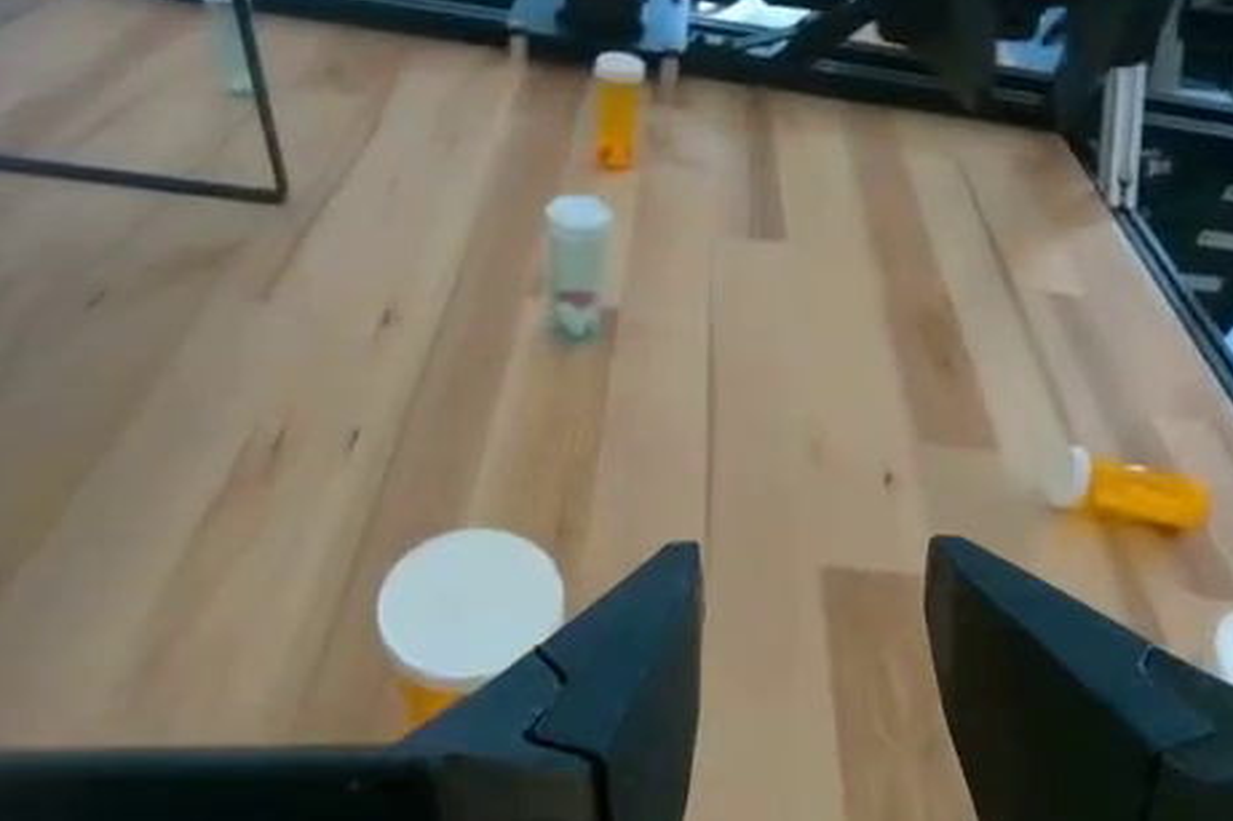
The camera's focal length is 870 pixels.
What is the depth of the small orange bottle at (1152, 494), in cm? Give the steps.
Physical span ≈ 6.5 cm
Edge pixels: (1060, 474), (1206, 506)
Span in pixels = √((1206 - 1060)² + (506 - 474)²) = 149 px
Distance = focal length · physical span / span in pixels = 870 · 6.5 / 149 = 38.0 cm
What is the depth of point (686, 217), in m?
0.498
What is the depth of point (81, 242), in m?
0.395
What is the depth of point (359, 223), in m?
0.443
